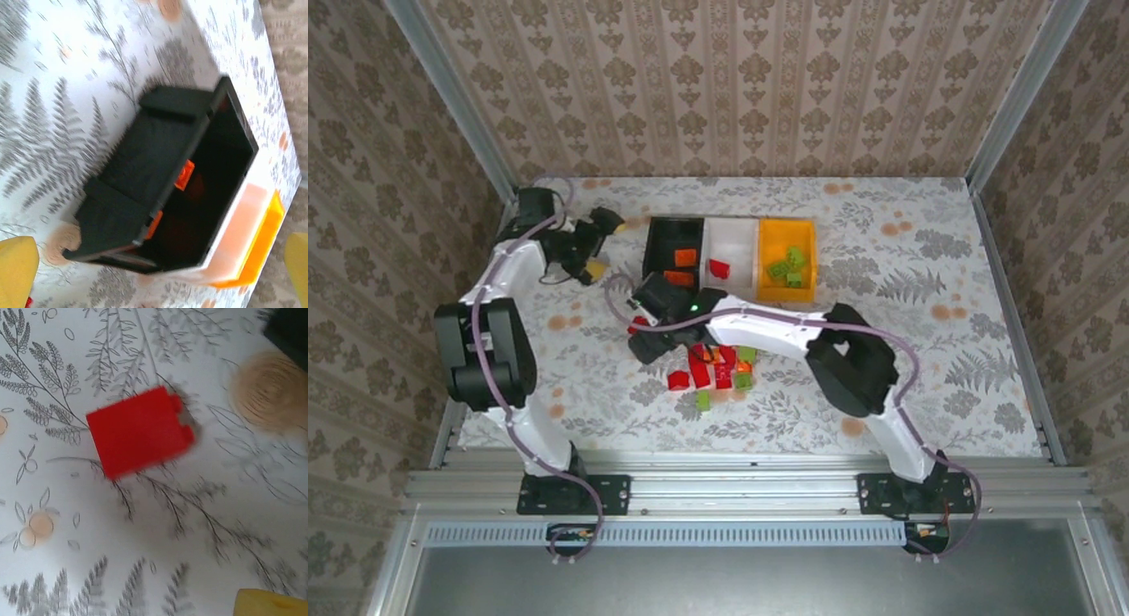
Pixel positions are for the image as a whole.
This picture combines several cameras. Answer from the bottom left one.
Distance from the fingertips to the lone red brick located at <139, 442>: 2.9 in.
